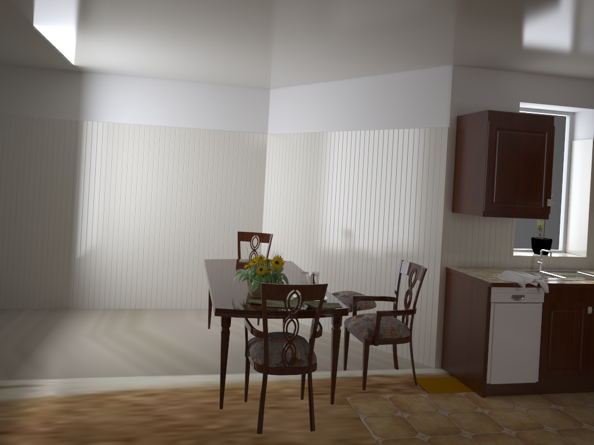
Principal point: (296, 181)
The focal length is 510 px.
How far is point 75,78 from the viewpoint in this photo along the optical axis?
17.3 ft

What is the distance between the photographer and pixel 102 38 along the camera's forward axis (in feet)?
12.8

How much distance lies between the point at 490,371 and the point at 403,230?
1.30 meters

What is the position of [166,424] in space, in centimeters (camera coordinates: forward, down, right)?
(297, 141, -76)

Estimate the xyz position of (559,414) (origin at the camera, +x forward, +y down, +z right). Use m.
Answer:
(3.37, 1.53, 1.73)

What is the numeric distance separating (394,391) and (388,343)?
2.27 ft

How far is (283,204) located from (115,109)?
80.0 inches

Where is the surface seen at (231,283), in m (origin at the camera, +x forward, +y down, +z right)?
(3.32, 0.66, -0.42)

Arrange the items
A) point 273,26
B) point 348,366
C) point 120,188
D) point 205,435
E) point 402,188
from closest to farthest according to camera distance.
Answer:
point 205,435 → point 273,26 → point 348,366 → point 402,188 → point 120,188

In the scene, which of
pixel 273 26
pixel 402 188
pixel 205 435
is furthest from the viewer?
pixel 402 188

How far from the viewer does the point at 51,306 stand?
17.2 ft

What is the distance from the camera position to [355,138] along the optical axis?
4.80 m

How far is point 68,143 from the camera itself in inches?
207

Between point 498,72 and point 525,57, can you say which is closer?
point 525,57

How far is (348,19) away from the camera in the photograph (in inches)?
123

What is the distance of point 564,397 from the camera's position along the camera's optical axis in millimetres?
3653

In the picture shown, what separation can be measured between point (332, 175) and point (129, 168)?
215 centimetres

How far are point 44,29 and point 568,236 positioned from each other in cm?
466

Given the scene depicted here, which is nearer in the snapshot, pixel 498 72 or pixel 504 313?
pixel 504 313

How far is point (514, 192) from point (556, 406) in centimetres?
149

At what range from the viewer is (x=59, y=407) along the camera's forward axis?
10.2 feet

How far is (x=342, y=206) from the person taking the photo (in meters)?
4.88
